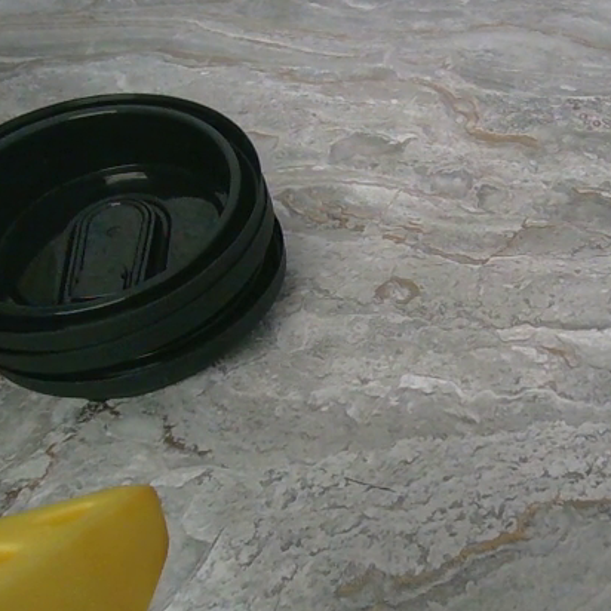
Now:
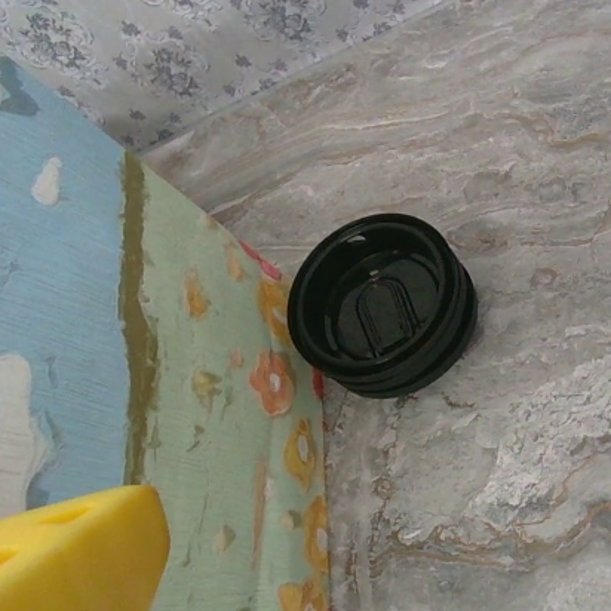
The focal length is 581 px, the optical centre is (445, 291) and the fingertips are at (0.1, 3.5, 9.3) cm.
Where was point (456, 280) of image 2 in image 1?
[247, 232]
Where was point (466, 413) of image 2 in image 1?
[188, 463]
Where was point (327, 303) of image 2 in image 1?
[29, 203]
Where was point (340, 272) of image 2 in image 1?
[85, 168]
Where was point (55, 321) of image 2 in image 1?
out of view
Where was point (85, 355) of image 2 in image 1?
out of view
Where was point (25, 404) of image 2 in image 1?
out of view
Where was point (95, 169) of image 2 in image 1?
out of view
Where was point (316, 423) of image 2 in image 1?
out of view
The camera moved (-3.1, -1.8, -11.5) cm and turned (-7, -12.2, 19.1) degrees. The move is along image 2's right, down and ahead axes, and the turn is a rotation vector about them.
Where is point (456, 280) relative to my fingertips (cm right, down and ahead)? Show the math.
Same point in image 1: (247, 232)
Lens distortion: small
With the camera's turn undone = (247, 232) rotated by (7, 12.2, -19.1) degrees = (354, 211)
Shift in x = 354 - 456 = -102 px
Pixels from centre = 354 - 445 = -91 px
Depth = (focal length · move right - pixels from centre · move ahead) / shift = (581 · (-3.1) - (-91) · (-11.5)) / (-102) = (-1801.1 - 1046.5) / (-102) = -2847.6 / (-102) = 27.9 cm
Right of the camera = (x - centre x) · depth / focal length = (456 - 445) · 27.9 / 581 = 0.5 cm
Down from the camera = (y - centre y) · depth / focal length = (280 - 291) · 27.9 / 581 = -0.5 cm
From the fingertips = (right, down, depth) - fingertips = (0.5, -0.5, 27.9) - (0.1, 3.5, 9.3) = (0.4, -4.0, 18.6) cm
Between the fingers? no
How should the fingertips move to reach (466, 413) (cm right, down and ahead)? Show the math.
Same point in image 1: (188, 463)
Lens distortion: small
With the camera's turn undone = (188, 463) rotated by (7, 12.2, -19.1) degrees = (380, 430)
Shift in x = 380 - 466 = -86 px
Pixels from centre = 380 - 445 = -65 px
Depth = (focal length · move right - pixels from centre · move ahead) / shift = (581 · (-3.1) - (-65) · (-11.5)) / (-86) = (-1801.1 - 747.5) / (-86) = -2548.6 / (-86) = 29.6 cm
Right of the camera = (x - centre x) · depth / focal length = (466 - 445) · 29.6 / 581 = 1.1 cm
Down from the camera = (y - centre y) · depth / focal length = (413 - 291) · 29.6 / 581 = 6.2 cm
From the fingertips = (right, down, depth) - fingertips = (1.1, 6.2, 29.6) - (0.1, 3.5, 9.3) = (1.0, 2.7, 20.3) cm
Between the fingers? no
